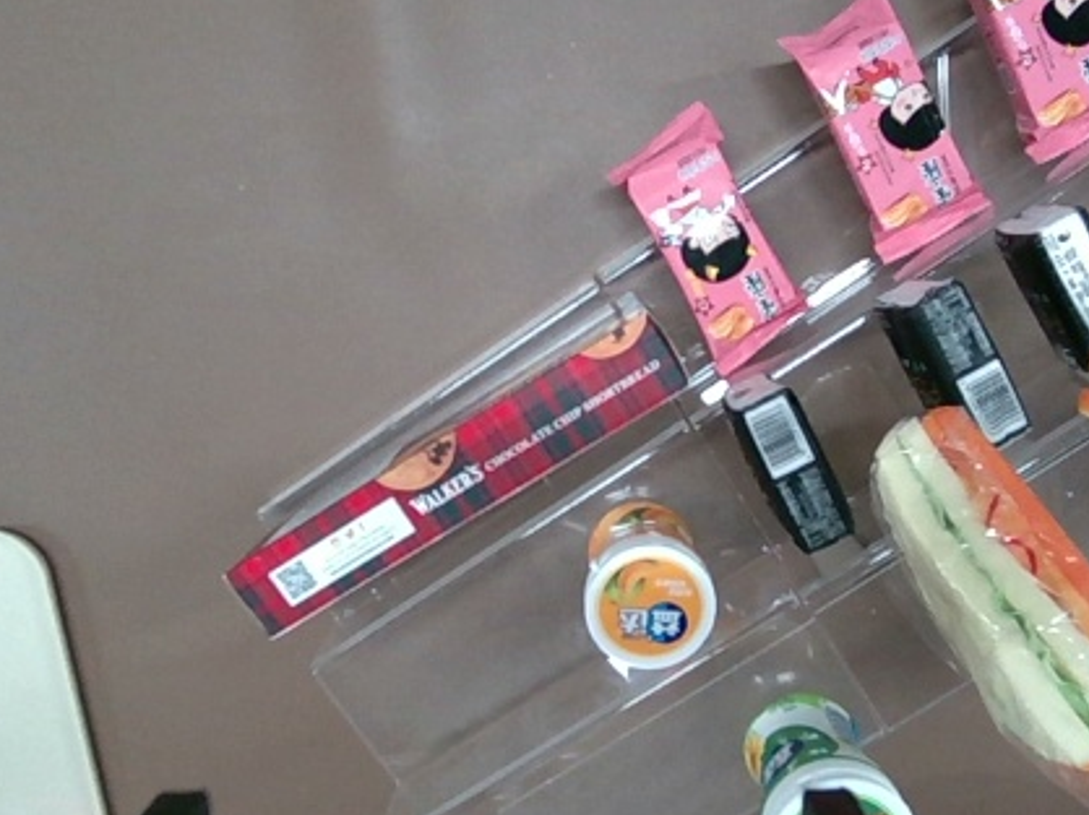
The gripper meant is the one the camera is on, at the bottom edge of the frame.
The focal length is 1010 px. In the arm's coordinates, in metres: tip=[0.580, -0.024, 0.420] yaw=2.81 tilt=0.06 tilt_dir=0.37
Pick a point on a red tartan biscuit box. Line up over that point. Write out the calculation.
Red tartan biscuit box: at (582, 399)
Spot straight below the gripper: (594, 453)
Offset right in the picture ≈ -0.006 m
Offset up in the picture ≈ 0.026 m
Picture right, in the arm's axes = (cos(yaw), sin(yaw)) = (cos(2.81), sin(2.81)) = (-0.946, 0.326)
Picture up, in the arm's axes = (-sin(yaw), cos(yaw)) = (-0.326, -0.946)
Move = offset right × picture right + offset up × picture up = -0.006 × (-0.946, 0.326) + 0.026 × (-0.326, -0.946) = (-0.003, -0.027) m
Goal = tip + move = (0.580, -0.024) + (-0.003, -0.027) = (0.577, -0.051) m
Distance to move = √((-0.003)² + (-0.027)²) = 0.027 m
Lined up already (within 0.02 m)? 0.027 ≥ 0.02, so no
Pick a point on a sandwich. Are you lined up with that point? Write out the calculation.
Sandwich: at (1069, 673)
Spot straight below the gripper: (594, 453)
Offset right in the picture ≈ 0.169 m
Offset up in the picture ≈ -0.059 m
Picture right, in the arm's axes = (cos(yaw), sin(yaw)) = (cos(2.81), sin(2.81)) = (-0.946, 0.326)
Picture up, in the arm's axes = (-sin(yaw), cos(yaw)) = (-0.326, -0.946)
Move = offset right × picture right + offset up × picture up = 0.169 × (-0.946, 0.326) + (-0.059) × (-0.326, -0.946) = (-0.141, 0.111) m
Goal = tip + move = (0.580, -0.024) + (-0.141, 0.111) = (0.439, 0.087) m
Distance to move = √((-0.141)² + 0.111²) = 0.179 m
Lined up (within 0.02 m)? 0.179 ≥ 0.02, so no
